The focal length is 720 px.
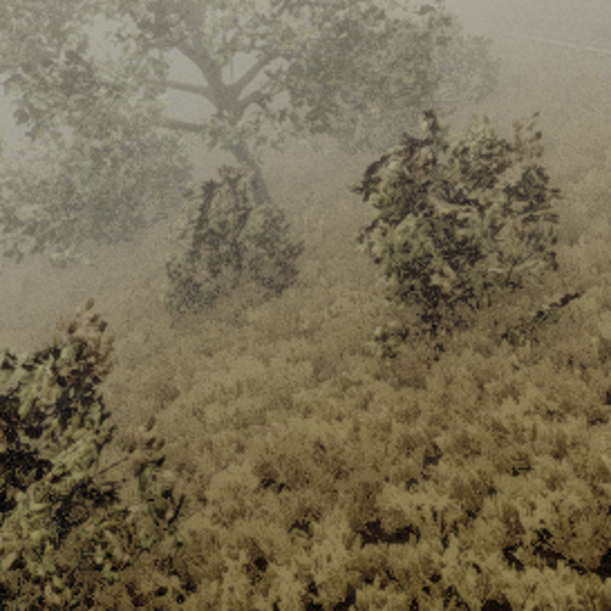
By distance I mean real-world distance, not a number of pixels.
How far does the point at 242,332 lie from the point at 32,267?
12.6 metres

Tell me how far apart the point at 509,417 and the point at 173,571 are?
389cm

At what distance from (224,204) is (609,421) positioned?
309 inches

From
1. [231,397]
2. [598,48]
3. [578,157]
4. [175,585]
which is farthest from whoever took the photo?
[598,48]

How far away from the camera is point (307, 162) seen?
23.6 metres

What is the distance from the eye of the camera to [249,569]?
8.05m

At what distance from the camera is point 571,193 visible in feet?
46.6

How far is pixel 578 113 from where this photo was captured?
18961 mm

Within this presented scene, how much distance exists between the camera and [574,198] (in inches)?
541

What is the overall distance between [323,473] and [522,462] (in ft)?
7.91

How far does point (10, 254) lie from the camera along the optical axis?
53.5 ft

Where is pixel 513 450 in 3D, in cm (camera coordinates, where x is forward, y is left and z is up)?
(813, -216, -144)

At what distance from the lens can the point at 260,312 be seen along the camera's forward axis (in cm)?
1269

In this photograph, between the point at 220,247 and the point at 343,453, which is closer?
the point at 343,453

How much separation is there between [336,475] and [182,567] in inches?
78.3

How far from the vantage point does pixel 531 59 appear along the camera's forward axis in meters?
29.9

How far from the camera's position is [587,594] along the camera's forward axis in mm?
6313

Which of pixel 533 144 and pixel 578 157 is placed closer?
pixel 533 144

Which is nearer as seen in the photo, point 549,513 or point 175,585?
point 549,513

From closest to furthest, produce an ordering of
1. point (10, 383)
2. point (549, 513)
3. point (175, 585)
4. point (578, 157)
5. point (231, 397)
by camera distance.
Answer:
1. point (549, 513)
2. point (175, 585)
3. point (231, 397)
4. point (10, 383)
5. point (578, 157)

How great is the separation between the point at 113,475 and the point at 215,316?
15.7 ft

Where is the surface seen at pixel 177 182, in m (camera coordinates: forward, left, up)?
(22.98, 4.22, 4.12)

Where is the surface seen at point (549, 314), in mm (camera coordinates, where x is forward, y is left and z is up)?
(9624, -3114, -26)
